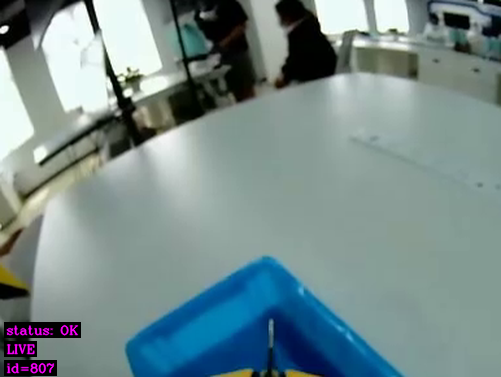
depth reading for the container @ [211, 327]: 18 cm
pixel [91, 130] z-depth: 65 cm
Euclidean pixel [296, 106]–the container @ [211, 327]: 60 cm
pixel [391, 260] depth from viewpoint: 23 cm
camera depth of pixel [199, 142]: 59 cm
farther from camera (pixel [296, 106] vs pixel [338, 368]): pixel [296, 106]
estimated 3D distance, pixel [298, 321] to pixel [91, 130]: 71 cm
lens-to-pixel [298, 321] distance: 18 cm
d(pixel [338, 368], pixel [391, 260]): 12 cm
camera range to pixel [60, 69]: 295 cm
